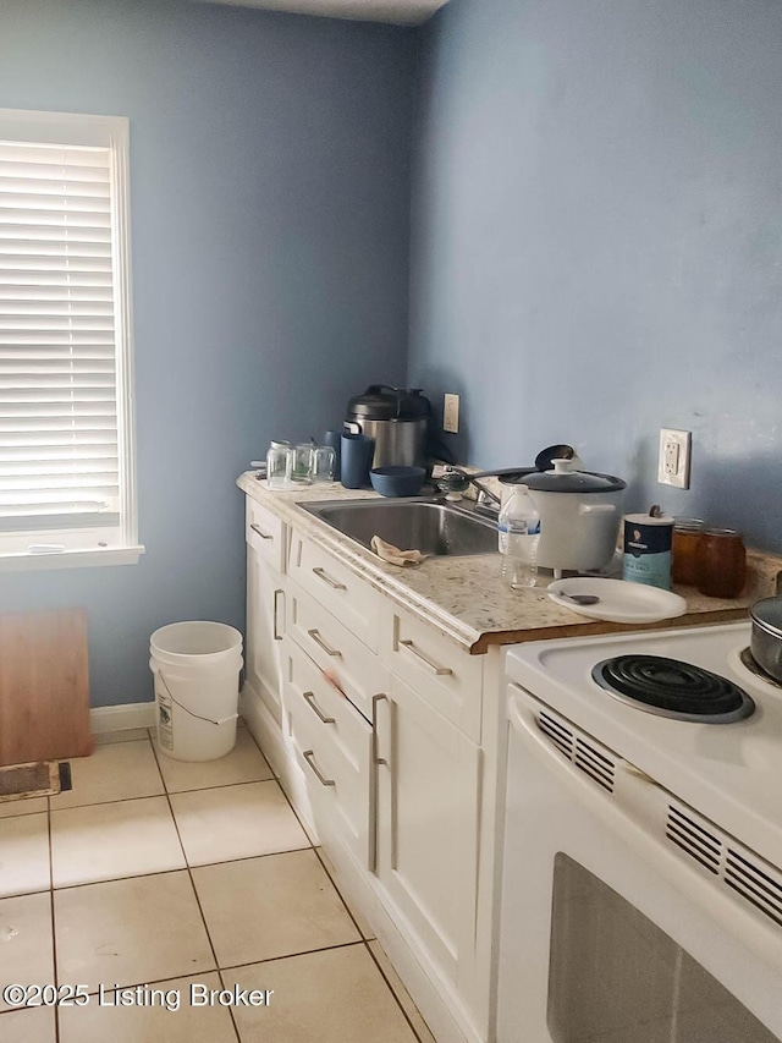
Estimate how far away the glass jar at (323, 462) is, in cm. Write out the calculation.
Endpoints: (325, 445), (323, 483)
Physical span ≈ 12.2 cm
Span in the image = √((325 − 323)² + (483 − 445)²) = 38 px
Focal length ≈ 980 px
Depth = focal length × physical span ÷ span in the image = 980 × 12.2 ÷ 38 = 314.6 cm
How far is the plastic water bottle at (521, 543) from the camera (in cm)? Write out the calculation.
Endpoints: (518, 485), (518, 589)
Physical span ≈ 21.5 cm
Span in the image = 589 − 485 = 104 px
Depth = focal length × physical span ÷ span in the image = 980 × 21.5 ÷ 104 = 202.6 cm
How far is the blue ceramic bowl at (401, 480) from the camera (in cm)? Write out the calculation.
Endpoints: (370, 481), (425, 481)
Physical span ≈ 16.0 cm
Span in the image = 425 − 370 = 55 px
Depth = focal length × physical span ÷ span in the image = 980 × 16.0 ÷ 55 = 285.1 cm
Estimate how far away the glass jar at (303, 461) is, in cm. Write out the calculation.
Endpoints: (303, 442), (301, 485)
Physical span ≈ 13.5 cm
Span in the image = √((303 − 301)² + (485 − 442)²) = 43 px
Depth = focal length × physical span ÷ span in the image = 980 × 13.5 ÷ 43 = 307.7 cm
